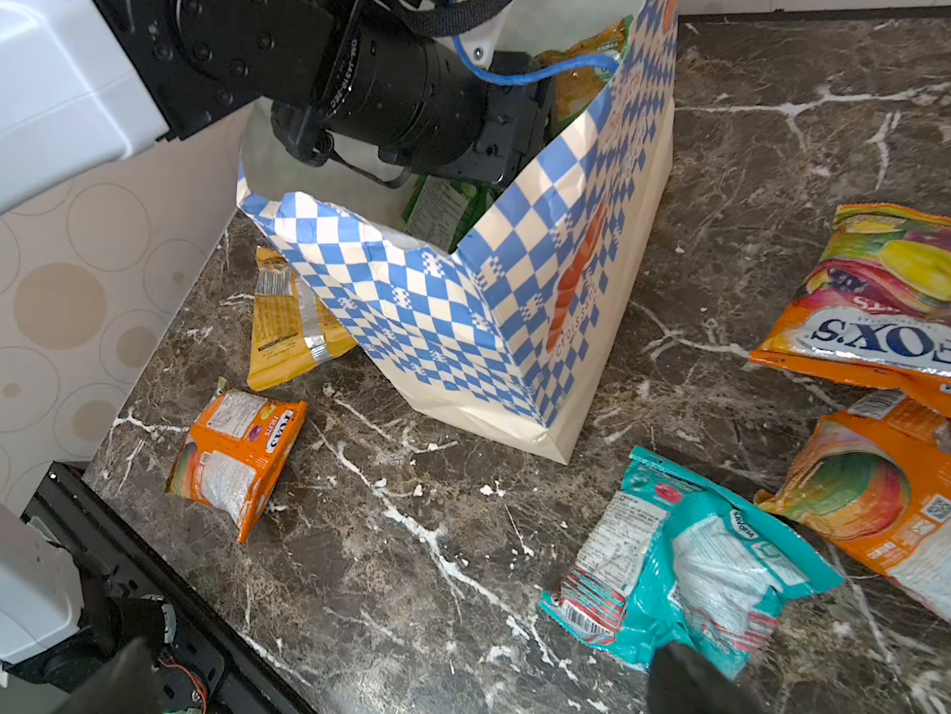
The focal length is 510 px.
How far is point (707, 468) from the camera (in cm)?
37.2
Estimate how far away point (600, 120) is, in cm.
23.8
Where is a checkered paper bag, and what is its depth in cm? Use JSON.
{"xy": [485, 324], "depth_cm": 24.5}
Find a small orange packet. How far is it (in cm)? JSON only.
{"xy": [226, 471], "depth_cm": 50.8}
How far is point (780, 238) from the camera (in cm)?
40.7
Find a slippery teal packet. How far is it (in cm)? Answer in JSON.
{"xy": [729, 563], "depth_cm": 31.5}
